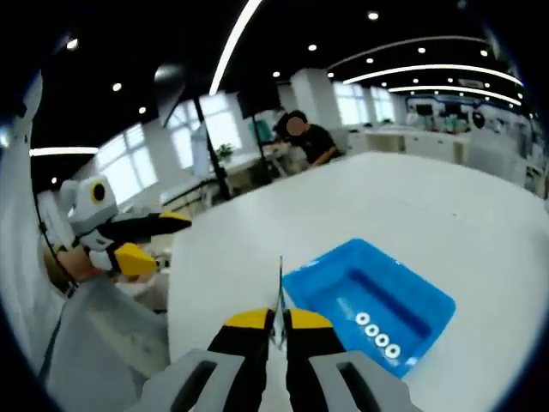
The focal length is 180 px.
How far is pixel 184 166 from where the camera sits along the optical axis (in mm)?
3463

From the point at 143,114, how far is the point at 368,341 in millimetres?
4642

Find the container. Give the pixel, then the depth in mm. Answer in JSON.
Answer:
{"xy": [343, 274], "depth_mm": 244}

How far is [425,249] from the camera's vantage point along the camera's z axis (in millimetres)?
236

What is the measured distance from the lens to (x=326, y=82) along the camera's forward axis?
299.6 cm

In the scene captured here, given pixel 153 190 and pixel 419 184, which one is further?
pixel 153 190

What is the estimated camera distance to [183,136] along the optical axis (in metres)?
3.259

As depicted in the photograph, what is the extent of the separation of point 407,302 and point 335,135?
1981 mm

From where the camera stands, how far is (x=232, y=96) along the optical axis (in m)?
3.380

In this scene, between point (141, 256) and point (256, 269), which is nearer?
point (141, 256)

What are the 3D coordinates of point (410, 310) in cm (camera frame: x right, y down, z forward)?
(15.7, 10.7, 15.1)

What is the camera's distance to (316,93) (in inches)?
118.64

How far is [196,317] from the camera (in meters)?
0.242

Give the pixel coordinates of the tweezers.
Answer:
(280,287)

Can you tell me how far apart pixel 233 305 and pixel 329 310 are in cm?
14.5

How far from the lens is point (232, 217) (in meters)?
0.575

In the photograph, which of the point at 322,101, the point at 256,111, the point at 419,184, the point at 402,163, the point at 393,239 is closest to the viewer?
the point at 393,239

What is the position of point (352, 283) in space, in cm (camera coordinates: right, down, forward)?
(10.6, 9.1, 23.0)

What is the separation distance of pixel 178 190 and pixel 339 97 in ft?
16.827
